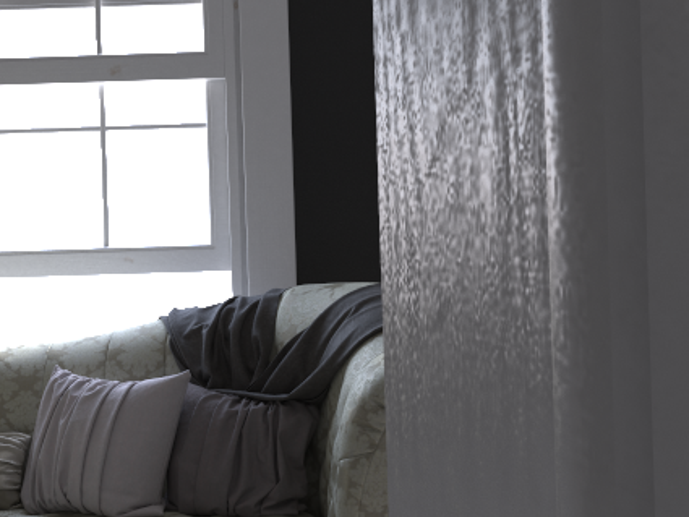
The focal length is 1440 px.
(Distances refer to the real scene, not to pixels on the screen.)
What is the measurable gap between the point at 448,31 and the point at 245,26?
5135 mm

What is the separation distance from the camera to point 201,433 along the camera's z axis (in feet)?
14.4

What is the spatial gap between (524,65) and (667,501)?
7 cm

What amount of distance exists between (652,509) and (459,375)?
2.3 inches

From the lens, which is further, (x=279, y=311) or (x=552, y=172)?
(x=279, y=311)

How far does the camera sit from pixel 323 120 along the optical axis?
546 centimetres

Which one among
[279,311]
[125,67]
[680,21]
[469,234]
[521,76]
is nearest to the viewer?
[680,21]

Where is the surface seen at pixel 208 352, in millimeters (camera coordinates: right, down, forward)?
(-442, 305, 4641)

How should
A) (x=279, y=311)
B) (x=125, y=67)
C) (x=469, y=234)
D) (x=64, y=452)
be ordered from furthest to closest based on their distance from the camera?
(x=125, y=67)
(x=279, y=311)
(x=64, y=452)
(x=469, y=234)

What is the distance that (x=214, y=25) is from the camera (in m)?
5.33

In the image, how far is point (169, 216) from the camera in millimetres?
5391

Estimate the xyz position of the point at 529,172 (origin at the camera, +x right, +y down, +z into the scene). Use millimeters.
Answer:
(28, -13, 223)

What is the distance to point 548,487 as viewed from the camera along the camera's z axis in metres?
0.22

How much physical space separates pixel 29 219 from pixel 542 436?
5276 millimetres

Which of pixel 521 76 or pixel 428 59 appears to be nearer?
pixel 521 76

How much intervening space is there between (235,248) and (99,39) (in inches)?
36.7

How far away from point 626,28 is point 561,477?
0.06 m

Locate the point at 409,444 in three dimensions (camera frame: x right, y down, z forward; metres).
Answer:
(0.01, 0.04, 0.27)

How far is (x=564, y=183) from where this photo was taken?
20cm

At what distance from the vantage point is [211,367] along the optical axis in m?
4.65

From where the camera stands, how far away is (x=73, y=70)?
208 inches

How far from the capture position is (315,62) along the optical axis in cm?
546

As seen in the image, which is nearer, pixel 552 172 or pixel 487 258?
pixel 552 172
